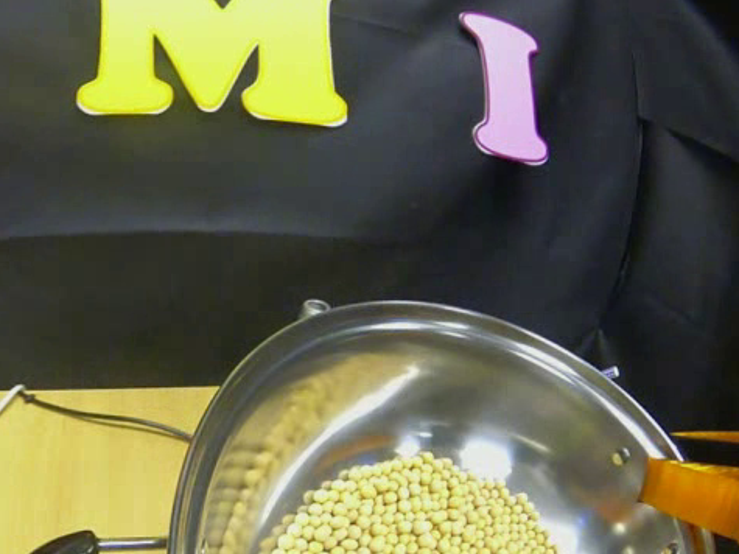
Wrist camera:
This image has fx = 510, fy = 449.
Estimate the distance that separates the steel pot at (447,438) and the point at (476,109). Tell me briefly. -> Somewhere around 63.5 cm.
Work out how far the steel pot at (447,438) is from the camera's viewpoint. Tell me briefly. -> 24.7 cm from the camera.
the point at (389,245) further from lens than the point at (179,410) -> Yes.
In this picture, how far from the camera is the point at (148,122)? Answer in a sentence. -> The camera is 54.4 cm from the point at (148,122).
